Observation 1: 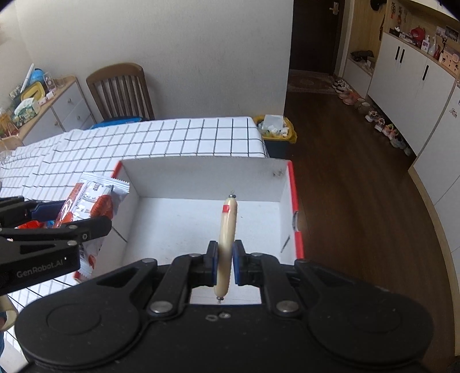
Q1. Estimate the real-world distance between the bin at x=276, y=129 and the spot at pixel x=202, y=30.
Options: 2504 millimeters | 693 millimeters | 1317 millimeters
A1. 693 millimeters

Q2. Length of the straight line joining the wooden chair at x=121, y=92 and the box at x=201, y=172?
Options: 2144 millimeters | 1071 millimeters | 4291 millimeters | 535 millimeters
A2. 1071 millimeters

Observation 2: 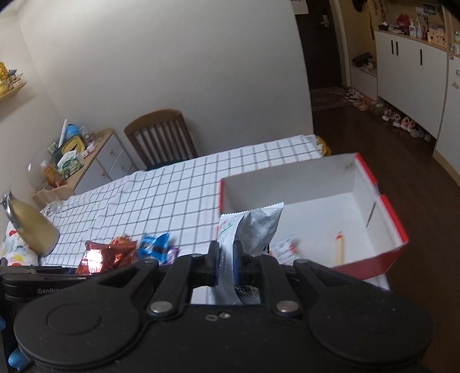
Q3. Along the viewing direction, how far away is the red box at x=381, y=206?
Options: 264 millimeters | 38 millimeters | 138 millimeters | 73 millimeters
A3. 264 millimeters

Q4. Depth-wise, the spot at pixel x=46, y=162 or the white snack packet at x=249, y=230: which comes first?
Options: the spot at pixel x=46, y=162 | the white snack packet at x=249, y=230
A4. the white snack packet at x=249, y=230

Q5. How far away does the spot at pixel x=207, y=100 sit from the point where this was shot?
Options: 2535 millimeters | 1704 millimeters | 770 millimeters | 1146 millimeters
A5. 1146 millimeters

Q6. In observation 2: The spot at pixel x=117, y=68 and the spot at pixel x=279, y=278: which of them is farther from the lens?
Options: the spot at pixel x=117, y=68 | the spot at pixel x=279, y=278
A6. the spot at pixel x=117, y=68

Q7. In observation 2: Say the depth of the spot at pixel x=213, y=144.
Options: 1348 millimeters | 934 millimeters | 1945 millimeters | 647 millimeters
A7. 1348 millimeters

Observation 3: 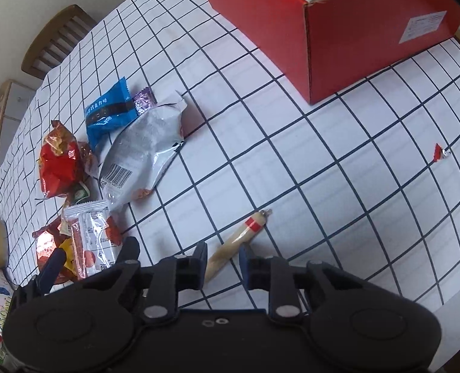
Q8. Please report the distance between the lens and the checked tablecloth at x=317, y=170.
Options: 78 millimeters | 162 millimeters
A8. 162 millimeters

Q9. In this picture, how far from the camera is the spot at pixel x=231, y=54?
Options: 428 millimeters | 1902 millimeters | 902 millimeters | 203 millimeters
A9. 203 millimeters

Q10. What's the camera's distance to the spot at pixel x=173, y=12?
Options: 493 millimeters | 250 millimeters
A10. 250 millimeters

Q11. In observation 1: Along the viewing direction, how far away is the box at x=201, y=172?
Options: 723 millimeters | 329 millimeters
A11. 329 millimeters

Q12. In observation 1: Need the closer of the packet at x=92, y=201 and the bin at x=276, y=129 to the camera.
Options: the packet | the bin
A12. the packet

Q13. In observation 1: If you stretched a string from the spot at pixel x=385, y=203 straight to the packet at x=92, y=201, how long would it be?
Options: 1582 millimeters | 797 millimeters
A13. 1582 millimeters

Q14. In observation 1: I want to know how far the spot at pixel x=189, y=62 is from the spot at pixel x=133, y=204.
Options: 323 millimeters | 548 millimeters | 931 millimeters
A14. 931 millimeters

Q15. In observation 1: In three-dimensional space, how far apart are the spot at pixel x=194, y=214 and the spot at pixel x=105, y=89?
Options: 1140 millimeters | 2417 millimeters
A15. 1140 millimeters

